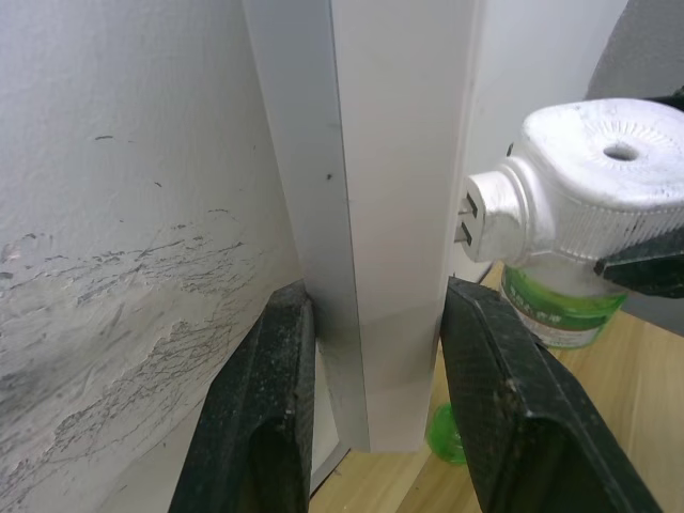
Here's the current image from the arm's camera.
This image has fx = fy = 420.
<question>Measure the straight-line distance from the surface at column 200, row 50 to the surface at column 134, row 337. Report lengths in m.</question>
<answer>Roughly 0.076 m.</answer>
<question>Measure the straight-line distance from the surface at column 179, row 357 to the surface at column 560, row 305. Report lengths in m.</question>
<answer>Roughly 0.122 m.</answer>
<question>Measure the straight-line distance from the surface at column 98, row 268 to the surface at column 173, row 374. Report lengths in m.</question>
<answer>Roughly 0.053 m.</answer>
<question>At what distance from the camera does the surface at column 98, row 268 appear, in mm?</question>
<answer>The camera is 98 mm from the surface at column 98, row 268.</answer>
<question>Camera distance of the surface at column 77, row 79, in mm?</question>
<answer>Estimated at 79 mm.</answer>
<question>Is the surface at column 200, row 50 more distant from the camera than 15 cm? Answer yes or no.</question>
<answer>no</answer>
